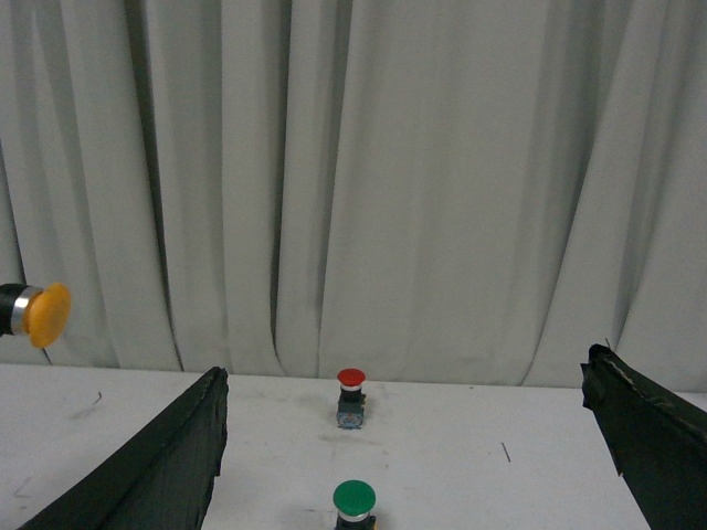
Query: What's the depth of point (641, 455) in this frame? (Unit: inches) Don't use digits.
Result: three inches
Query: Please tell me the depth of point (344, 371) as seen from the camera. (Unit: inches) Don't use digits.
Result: twenty-four inches
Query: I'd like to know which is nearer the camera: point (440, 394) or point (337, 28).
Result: point (337, 28)
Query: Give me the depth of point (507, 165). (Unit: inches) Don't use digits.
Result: twenty-three inches
